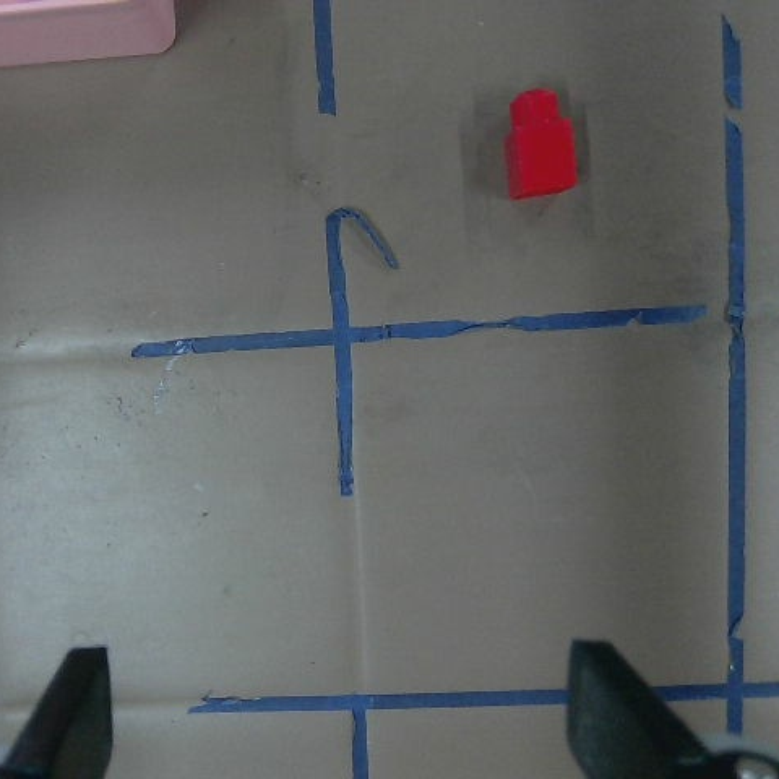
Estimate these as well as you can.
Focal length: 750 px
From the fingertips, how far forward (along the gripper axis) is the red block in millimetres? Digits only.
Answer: 284
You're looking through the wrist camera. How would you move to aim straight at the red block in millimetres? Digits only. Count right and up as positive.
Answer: [+134, +167]
